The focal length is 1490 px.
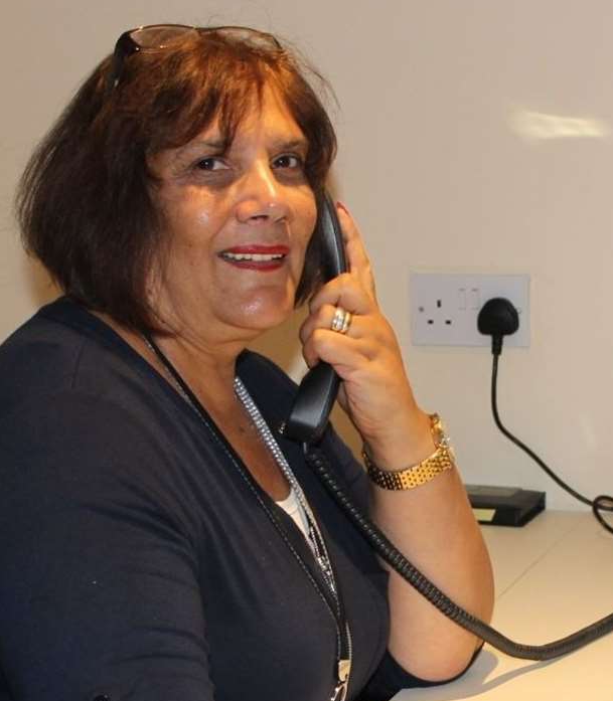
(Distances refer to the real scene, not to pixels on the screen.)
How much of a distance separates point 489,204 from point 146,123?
33.8 inches

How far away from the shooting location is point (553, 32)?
2026 mm

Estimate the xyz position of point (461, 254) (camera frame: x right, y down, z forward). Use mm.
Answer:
(217, -134, 2108)

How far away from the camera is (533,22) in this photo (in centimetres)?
203

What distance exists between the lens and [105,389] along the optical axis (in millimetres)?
1180

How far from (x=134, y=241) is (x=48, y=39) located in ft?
3.41

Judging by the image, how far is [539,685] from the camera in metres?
1.41

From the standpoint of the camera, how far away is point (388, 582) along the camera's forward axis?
1.49 metres

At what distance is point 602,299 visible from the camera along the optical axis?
204 cm

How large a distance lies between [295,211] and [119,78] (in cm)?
21

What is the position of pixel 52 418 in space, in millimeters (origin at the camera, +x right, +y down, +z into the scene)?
(-188, 51, 1108)

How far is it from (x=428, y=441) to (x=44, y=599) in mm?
586

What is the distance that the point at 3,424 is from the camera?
1105mm

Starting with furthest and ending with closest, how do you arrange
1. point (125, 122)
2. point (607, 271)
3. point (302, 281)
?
1. point (607, 271)
2. point (302, 281)
3. point (125, 122)

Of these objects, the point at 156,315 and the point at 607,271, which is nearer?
the point at 156,315

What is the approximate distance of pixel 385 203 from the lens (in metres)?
2.14

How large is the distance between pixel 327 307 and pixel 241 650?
417 mm

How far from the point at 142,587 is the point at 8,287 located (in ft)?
4.58

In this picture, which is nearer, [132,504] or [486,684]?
[132,504]

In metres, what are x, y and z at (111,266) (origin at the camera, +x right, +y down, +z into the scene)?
(-0.17, -0.07, 1.33)

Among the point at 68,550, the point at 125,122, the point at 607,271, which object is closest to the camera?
the point at 68,550

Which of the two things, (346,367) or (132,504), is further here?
(346,367)

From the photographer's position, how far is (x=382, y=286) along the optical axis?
2.16 m
